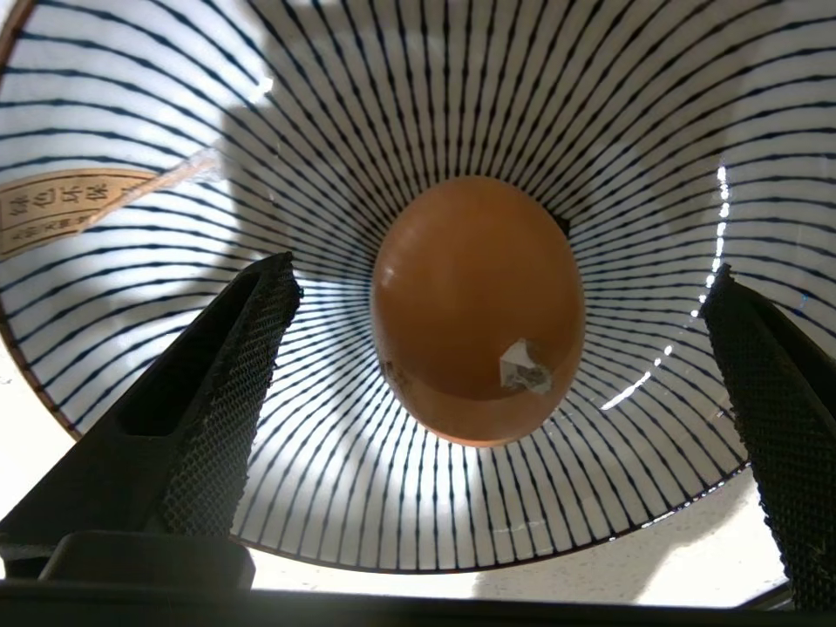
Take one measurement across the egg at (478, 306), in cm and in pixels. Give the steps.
Physical size ≈ 5.3 cm
Endpoints: (478, 176), (478, 446)
Apparent size = 446 − 176 = 270 px
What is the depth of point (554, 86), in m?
0.116
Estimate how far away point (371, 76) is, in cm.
11.0
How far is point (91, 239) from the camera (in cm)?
11.6
